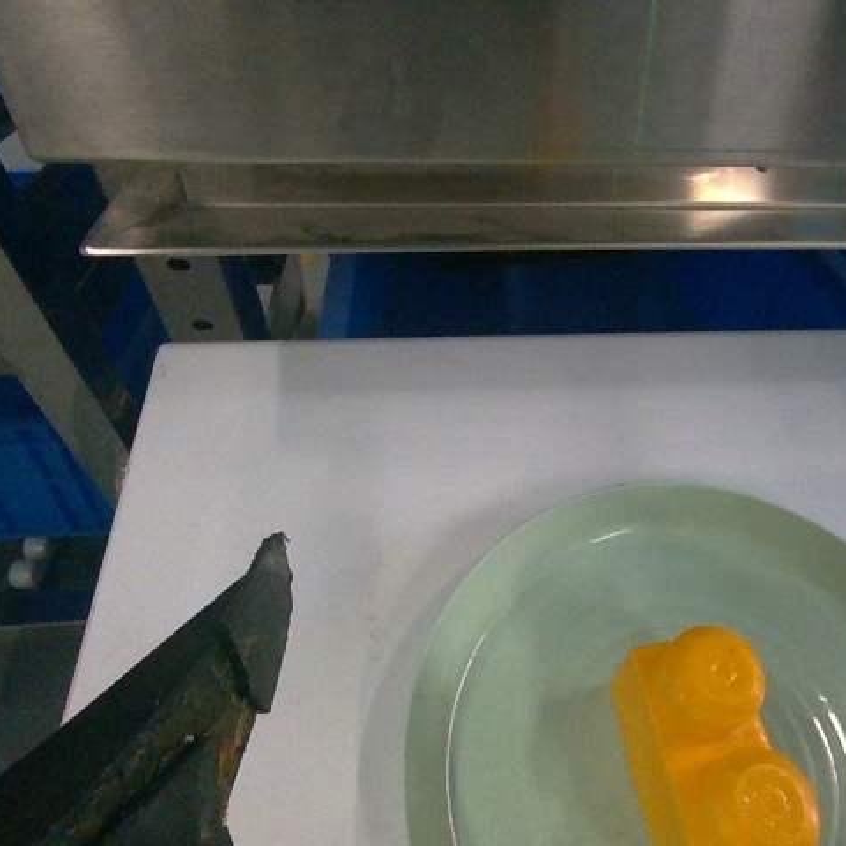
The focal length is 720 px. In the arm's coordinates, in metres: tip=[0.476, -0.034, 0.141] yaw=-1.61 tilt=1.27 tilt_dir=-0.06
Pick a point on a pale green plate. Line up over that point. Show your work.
Pale green plate: at (515, 741)
Where the gripper would land: (519, 838)
Error right in the image ≈ -0.001 m
Error up in the image ≈ 0.027 m
Image right, in the arm's axes = (cos(yaw), sin(yaw)) = (cos(-1.61), sin(-1.61)) = (-0.039, -0.999)
Image up, in the arm's axes = (-sin(yaw), cos(yaw)) = (0.999, -0.039)
Move = error right * image right + error up * image up = -0.001 * (-0.039, -0.999) + 0.027 * (0.999, -0.039) = (0.027, 0.000) m
New position = tip + move = (0.476, -0.034) + (0.027, 0.000) = (0.503, -0.034) m
Distance to move = sqrt(0.027^2 + 0.000^2) = 0.027 m
Lined up before moving (within 0.02 m)? 0.027 >= 0.02, so no
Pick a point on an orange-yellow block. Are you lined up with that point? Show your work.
Orange-yellow block: at (714, 785)
Where the gripper would land: (519, 838)
Error right in the image ≈ 0.044 m
Error up in the image ≈ 0.001 m
Image right, in the arm's axes = (cos(yaw), sin(yaw)) = (cos(-1.61), sin(-1.61)) = (-0.039, -0.999)
Image up, in the arm's axes = (-sin(yaw), cos(yaw)) = (0.999, -0.039)
Move = error right * image right + error up * image up = 0.044 * (-0.039, -0.999) + 0.001 * (0.999, -0.039) = (-0.001, -0.044) m
New position = tip + move = (0.476, -0.034) + (-0.001, -0.044) = (0.475, -0.078) m
Distance to move = sqrt((-0.001)^2 + (-0.044)^2) = 0.044 m
Lined up (within 0.02 m)? 0.044 >= 0.02, so no
